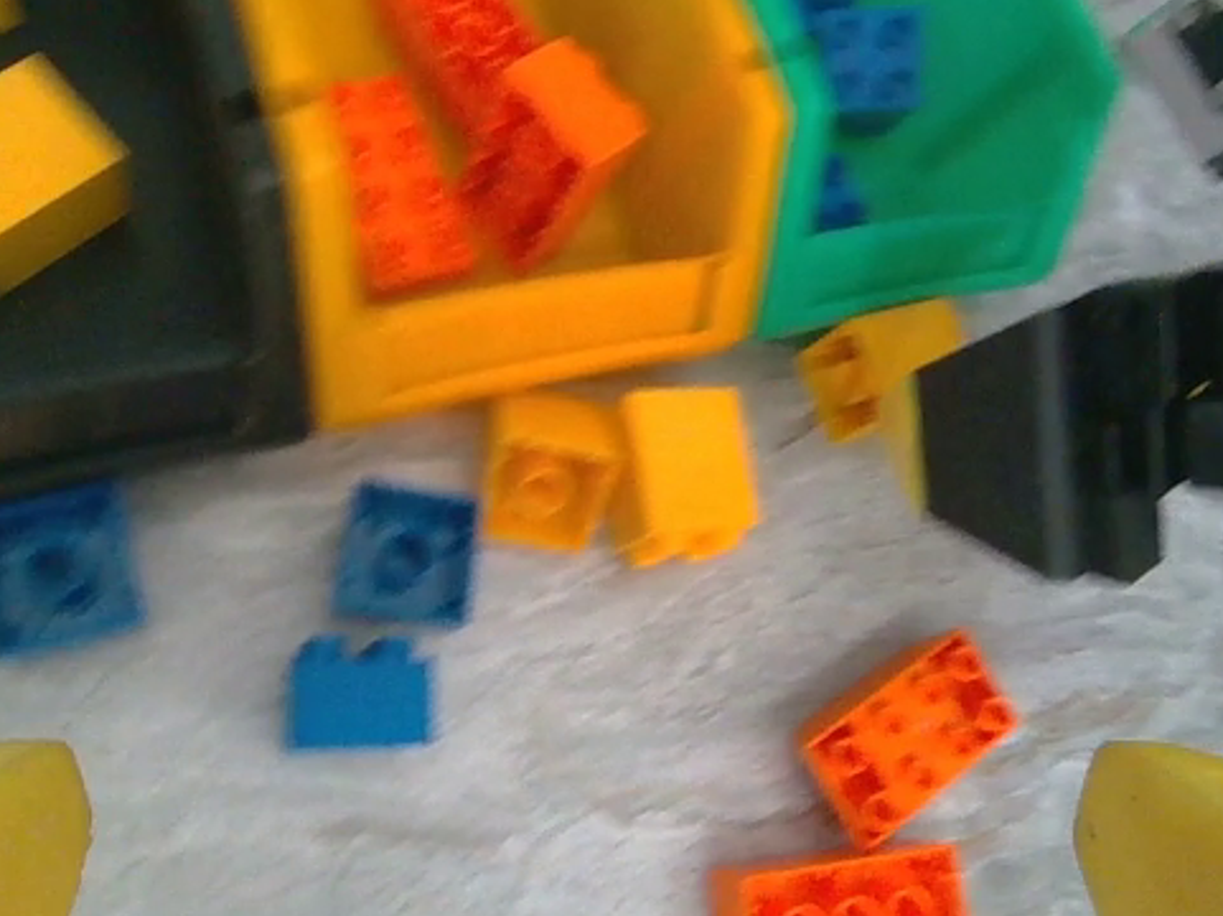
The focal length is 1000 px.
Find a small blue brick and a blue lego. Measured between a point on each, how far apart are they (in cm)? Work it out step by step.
Small blue brick: at (410, 538), depth ≈ 24.4 cm
Blue lego: at (49, 555), depth ≈ 21.9 cm
Gap in the image plane ≈ 7.6 cm
Depth gap = 24.4 − 21.9 = 2.5 cm
Distance = √(gap in the image plane² + depth gap²) = √(7.6² + 2.5²) = 8.0 cm
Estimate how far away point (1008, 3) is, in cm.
30.8
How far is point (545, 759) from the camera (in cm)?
25.8
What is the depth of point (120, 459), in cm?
21.5
